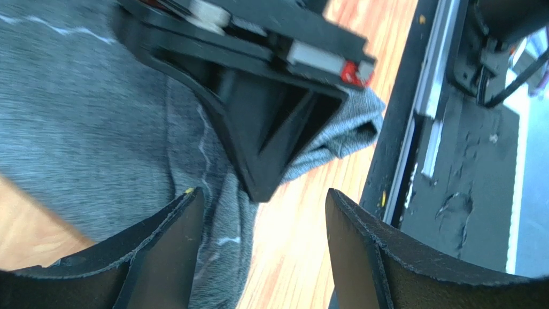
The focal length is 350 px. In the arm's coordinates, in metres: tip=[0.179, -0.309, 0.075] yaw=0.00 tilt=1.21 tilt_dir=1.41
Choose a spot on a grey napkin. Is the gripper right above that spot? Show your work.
Grey napkin: at (88, 127)
Spot straight below the gripper: (232, 213)
Error right in the picture ~ -0.079 m
Error up in the picture ~ 0.044 m
Picture right, in the arm's axes = (cos(yaw), sin(yaw)) = (cos(0.00), sin(0.00)) = (1.000, 0.000)
Picture up, in the arm's axes = (-sin(yaw), cos(yaw)) = (0.000, 1.000)
Move = error right * picture right + error up * picture up = -0.079 * (1.000, 0.000) + 0.044 * (0.000, 1.000) = (-0.079, 0.044) m
Goal = tip + move = (0.179, -0.309) + (-0.079, 0.044) = (0.100, -0.265) m
Distance to move = sqrt((-0.079)**2 + 0.044**2) = 0.090 m
Lined up (within 0.02 m)? 0.090 >= 0.02, so no
